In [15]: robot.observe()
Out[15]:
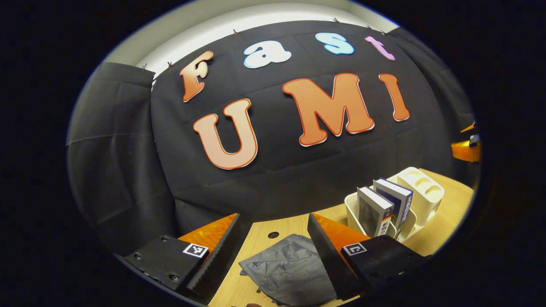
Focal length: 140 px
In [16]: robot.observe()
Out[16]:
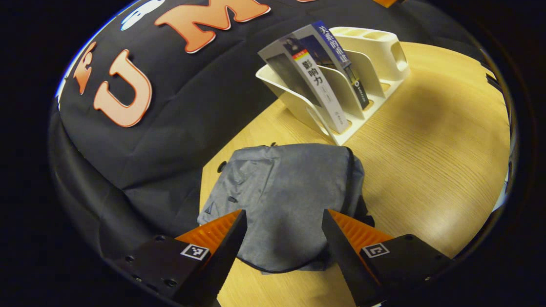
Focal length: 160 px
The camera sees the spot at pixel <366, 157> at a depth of 0.250 m.
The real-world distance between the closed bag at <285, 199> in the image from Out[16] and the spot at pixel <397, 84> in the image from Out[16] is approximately 0.423 m.
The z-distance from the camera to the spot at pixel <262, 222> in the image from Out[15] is 0.719 m.
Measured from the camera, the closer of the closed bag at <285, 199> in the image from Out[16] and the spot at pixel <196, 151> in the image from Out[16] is the closed bag at <285, 199> in the image from Out[16].
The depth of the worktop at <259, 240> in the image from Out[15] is 0.555 m.
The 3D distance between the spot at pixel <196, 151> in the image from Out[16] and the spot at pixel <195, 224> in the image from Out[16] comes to 0.458 m.
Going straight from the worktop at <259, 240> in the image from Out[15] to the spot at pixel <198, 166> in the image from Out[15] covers 0.530 m.
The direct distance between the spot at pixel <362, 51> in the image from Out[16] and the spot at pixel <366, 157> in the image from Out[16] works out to 0.335 m.
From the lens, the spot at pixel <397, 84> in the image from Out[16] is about 0.274 m away.
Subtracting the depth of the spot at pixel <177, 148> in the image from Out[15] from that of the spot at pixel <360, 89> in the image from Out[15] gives -0.151 m.
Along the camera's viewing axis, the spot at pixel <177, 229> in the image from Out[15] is 0.570 m out.
